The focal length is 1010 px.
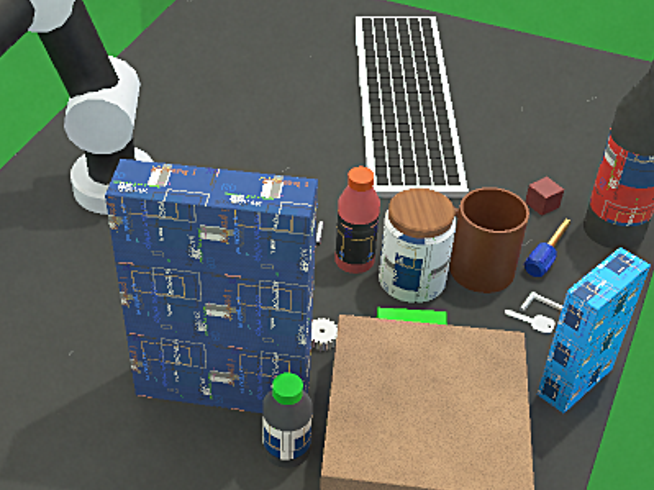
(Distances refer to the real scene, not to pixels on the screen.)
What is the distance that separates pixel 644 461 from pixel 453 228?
997 mm

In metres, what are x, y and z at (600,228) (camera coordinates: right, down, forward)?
(0.341, -0.020, 1.304)

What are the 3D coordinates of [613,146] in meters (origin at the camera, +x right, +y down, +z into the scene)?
(0.336, -0.116, 1.231)

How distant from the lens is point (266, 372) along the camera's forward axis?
105.5cm

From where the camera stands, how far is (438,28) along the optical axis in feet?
5.49

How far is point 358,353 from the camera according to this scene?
1.08 m

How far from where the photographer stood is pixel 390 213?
1168mm

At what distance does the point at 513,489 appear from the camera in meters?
0.97

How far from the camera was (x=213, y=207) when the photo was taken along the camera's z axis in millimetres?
901

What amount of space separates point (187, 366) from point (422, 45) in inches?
29.91

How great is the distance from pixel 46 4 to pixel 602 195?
703mm

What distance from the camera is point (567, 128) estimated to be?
4.893 ft

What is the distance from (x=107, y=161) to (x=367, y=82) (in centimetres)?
44.1

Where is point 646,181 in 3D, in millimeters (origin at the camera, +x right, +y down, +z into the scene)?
(375, -75, 1235)

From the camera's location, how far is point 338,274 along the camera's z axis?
4.145 ft

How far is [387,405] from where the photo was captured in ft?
3.38
